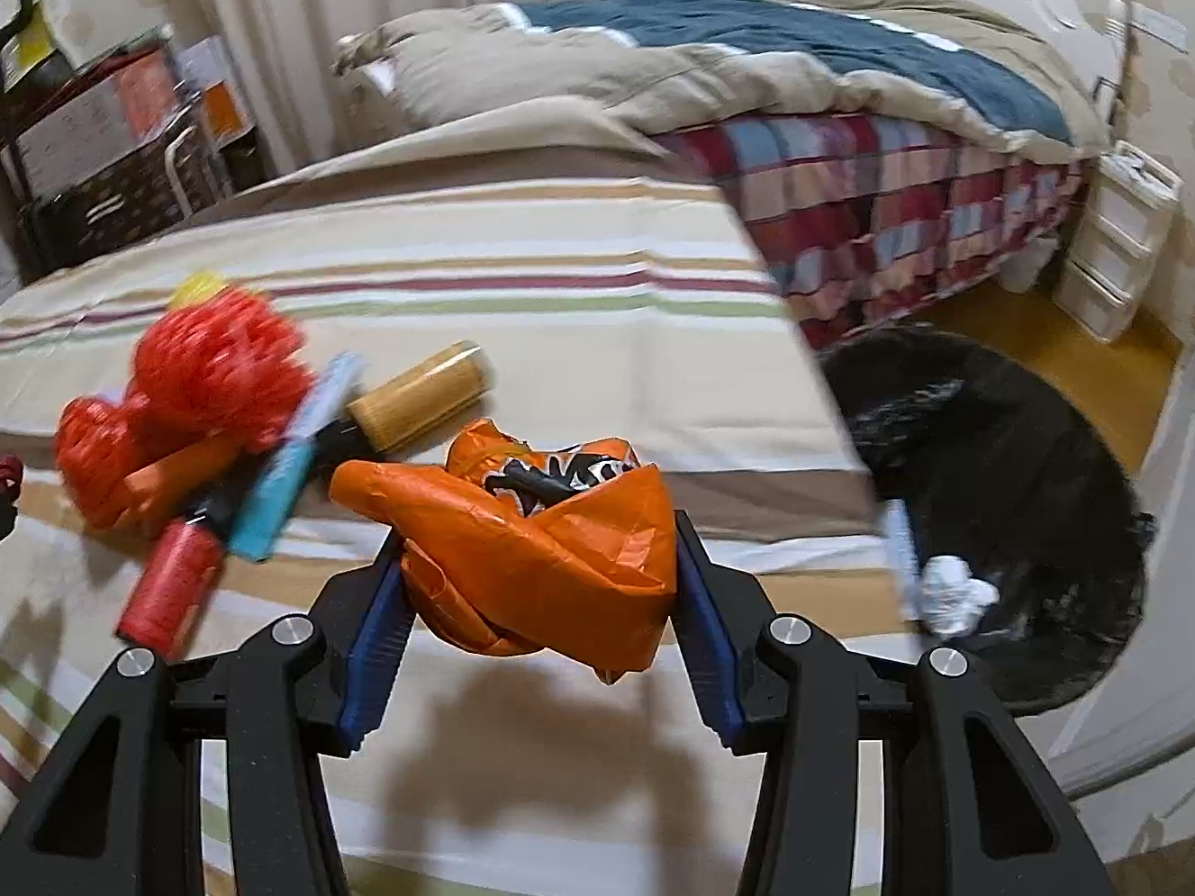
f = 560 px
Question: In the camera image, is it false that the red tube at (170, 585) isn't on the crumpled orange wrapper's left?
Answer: Yes.

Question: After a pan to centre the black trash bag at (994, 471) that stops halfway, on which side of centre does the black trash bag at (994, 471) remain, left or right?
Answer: Right.

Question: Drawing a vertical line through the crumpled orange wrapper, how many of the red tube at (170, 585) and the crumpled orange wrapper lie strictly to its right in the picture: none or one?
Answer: None.

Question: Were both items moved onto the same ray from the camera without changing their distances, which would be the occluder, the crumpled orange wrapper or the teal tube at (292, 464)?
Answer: The crumpled orange wrapper.

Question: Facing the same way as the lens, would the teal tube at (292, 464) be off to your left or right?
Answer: Left.

